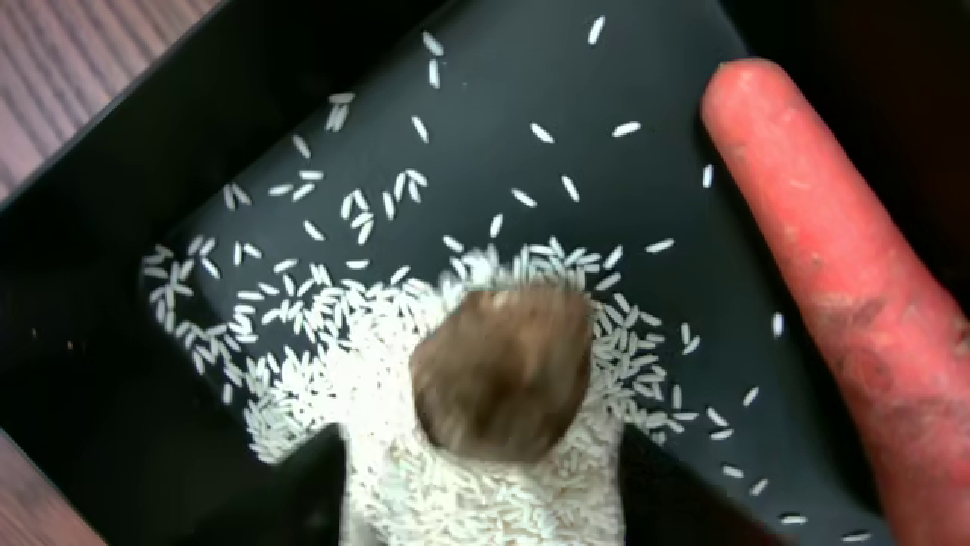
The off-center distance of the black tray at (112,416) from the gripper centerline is 9 centimetres to the left.
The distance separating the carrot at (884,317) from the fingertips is 9 centimetres.
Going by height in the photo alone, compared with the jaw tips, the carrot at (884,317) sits higher.
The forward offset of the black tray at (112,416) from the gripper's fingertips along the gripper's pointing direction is 2 centimetres.
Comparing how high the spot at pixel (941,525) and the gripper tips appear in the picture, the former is lower.
